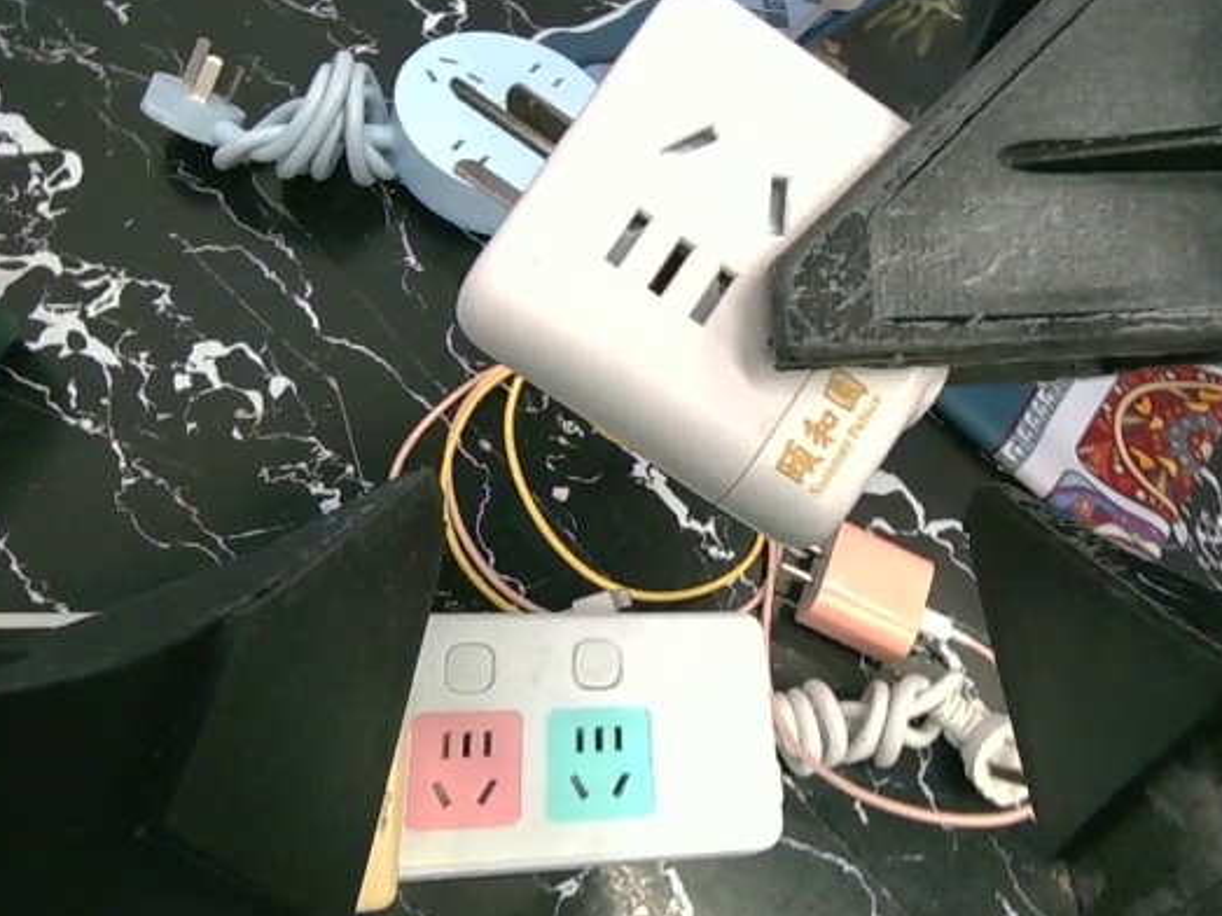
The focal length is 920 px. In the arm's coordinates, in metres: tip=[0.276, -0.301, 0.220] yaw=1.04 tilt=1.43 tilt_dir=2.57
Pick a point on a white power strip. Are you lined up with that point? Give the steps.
White power strip: pixel (575, 739)
Where the gripper would land if it went straight down: (711, 509)
Error right in the image ≈ 0.002 m
Error up in the image ≈ -0.003 m
Image right, in the arm's axes = (cos(yaw), sin(yaw)) = (cos(1.04), sin(1.04)) = (0.506, 0.862)
Image up, in the arm's axes = (-sin(yaw), cos(yaw)) = (-0.862, 0.506)
Move = error right * image right + error up * image up = 0.002 * (0.506, 0.862) + (-0.003) * (-0.862, 0.506) = (0.004, 0.000) m
Target = tip + move = (0.276, -0.301) + (0.004, 0.000) = (0.280, -0.301) m
Length of the move = sqrt(0.004^2 + 0.000^2) = 0.004 m
Lined up (within 0.02 m)? 0.004 < 0.02, so yes
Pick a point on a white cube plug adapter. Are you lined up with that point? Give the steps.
White cube plug adapter: pixel (618, 288)
Where the gripper would land if it went straight down: (711, 509)
Error right in the image ≈ -0.024 m
Error up in the image ≈ 0.006 m
Image right, in the arm's axes = (cos(yaw), sin(yaw)) = (cos(1.04), sin(1.04)) = (0.506, 0.862)
Image up, in the arm's axes = (-sin(yaw), cos(yaw)) = (-0.862, 0.506)
Move = error right * image right + error up * image up = -0.024 * (0.506, 0.862) + 0.006 * (-0.862, 0.506) = (-0.017, -0.018) m
Target = tip + move = (0.276, -0.301) + (-0.017, -0.018) = (0.259, -0.319) m
Length of the move = sqrt((-0.017)^2 + (-0.018)^2) = 0.025 m
Lined up (within 0.02 m)? 0.025 >= 0.02, so no
